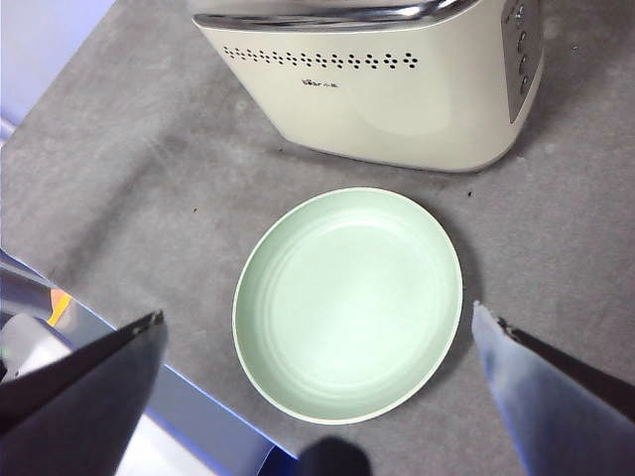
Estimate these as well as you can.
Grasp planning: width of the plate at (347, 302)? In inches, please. Best guess: 8 in.
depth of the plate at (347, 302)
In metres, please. About 0.39 m.
